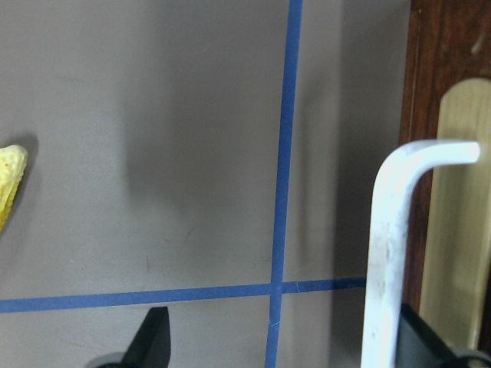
To shift a zoomed-in viewing window from the corn near [12, 155] over to the white bar handle near [401, 170], would the window move right or left?
right
Making a collage where they overlap and the real depth order is kept, which of the white bar handle near [401, 170] or the corn near [12, 155] goes behind?
the corn
Sweeping your eyes across this photo in one direction, from which side, left or right, should you start so that the white bar handle near [401, 170] is seen before the corn near [12, 155]?
right
If this were one lens of a stereo pair, which would show the larger disparity between left and right images: the corn near [12, 155] or the white bar handle near [401, 170]?
the white bar handle
